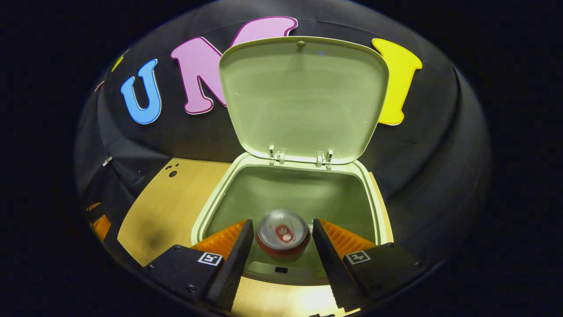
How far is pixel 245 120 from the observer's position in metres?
0.18

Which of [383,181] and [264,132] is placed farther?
[383,181]

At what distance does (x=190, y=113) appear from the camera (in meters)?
0.35

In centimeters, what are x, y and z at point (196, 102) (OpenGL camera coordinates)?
(-25.1, 20.5, -32.2)

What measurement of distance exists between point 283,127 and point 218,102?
0.27 meters

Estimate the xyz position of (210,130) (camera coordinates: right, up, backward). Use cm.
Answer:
(-24.4, 12.7, -42.9)

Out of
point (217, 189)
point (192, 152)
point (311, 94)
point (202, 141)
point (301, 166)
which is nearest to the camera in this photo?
point (311, 94)

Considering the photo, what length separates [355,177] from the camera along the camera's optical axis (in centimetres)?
19.0

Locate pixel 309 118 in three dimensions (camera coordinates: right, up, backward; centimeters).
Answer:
(3.5, 6.4, -16.5)

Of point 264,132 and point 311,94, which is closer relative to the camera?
point 311,94

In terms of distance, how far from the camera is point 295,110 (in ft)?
0.52

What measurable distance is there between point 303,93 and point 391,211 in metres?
0.77

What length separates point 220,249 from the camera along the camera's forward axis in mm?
81

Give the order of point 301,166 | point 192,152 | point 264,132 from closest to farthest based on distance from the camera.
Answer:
point 264,132 → point 301,166 → point 192,152

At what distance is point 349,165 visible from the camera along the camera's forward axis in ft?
0.67

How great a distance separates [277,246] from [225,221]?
0.10m

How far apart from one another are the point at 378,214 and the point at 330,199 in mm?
154

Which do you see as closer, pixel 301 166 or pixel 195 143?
pixel 301 166

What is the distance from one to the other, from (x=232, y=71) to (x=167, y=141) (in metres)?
0.61

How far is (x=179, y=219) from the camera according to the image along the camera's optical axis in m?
0.37

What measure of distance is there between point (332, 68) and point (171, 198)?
2.242 ft

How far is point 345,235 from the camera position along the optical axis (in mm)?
99

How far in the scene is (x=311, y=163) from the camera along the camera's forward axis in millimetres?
220
